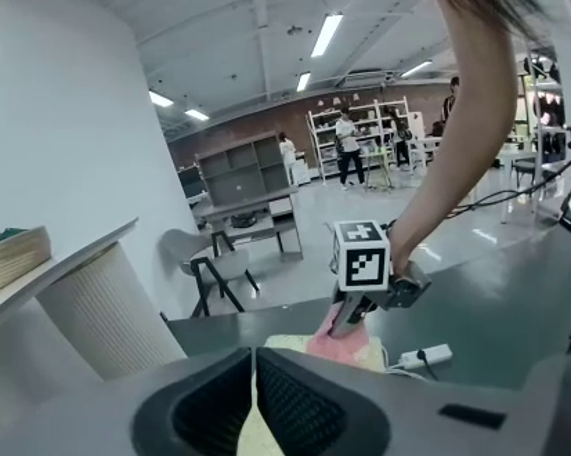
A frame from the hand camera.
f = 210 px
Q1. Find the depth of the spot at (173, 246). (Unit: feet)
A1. The camera is 4.2 ft from the spot at (173, 246).

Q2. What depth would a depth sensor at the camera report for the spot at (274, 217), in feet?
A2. Its depth is about 6.8 ft.

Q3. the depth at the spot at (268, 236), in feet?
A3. The camera is 7.4 ft from the spot at (268, 236).

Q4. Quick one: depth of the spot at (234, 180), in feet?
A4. Approximately 7.1 ft.

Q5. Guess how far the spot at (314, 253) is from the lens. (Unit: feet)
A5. It's roughly 7.3 ft from the lens.

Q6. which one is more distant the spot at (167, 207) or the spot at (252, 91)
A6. I think the spot at (252, 91).

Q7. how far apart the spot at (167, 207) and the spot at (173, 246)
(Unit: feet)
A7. I get 1.4 ft.

